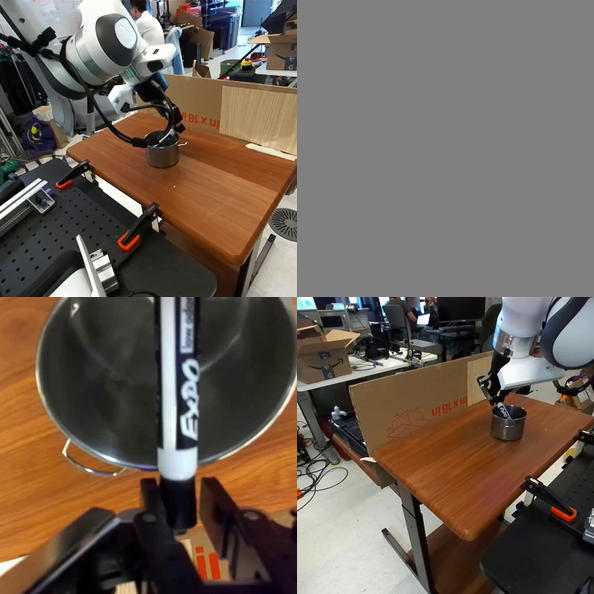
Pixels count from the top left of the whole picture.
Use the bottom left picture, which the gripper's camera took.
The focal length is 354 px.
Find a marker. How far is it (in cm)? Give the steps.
Pixel: (179, 403)
Opposite edges: (158, 410), (198, 410)
Span in pixels = 198 - 158 = 40 px
Real span ≈ 1.5 cm
Distance = focal length * real span / span in pixels = 354 * 1.5 / 40 = 13.3 cm
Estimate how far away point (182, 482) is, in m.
0.146
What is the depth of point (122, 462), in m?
0.161
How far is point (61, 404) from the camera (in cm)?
15.7
